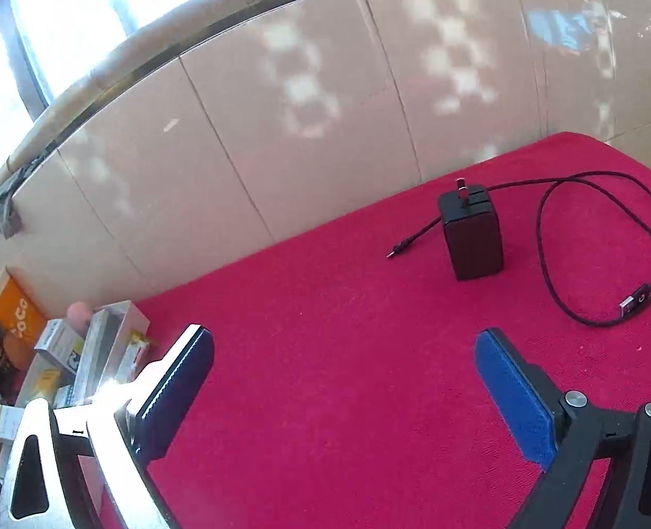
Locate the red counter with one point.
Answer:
(348,373)

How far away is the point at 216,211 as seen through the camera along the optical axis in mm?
363

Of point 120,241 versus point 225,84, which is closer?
point 225,84

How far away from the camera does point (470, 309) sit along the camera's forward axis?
0.228m

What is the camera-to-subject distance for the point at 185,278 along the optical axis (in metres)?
0.414

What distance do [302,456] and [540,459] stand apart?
0.175 m

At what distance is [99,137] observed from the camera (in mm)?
283

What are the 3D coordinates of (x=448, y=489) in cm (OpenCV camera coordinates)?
(6.8, 13.3, 14.5)

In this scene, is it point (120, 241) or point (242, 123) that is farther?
point (120, 241)

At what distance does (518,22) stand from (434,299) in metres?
0.348

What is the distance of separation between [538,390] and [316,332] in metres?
0.216

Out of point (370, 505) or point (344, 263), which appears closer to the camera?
point (370, 505)

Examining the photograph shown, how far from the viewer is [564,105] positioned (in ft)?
1.056

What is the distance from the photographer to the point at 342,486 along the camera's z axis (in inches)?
6.73

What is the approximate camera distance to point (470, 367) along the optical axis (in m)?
0.197

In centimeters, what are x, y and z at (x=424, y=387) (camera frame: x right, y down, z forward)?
(6.6, 8.4, 20.1)

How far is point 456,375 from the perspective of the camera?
0.649 feet

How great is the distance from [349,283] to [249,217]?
15.3 cm
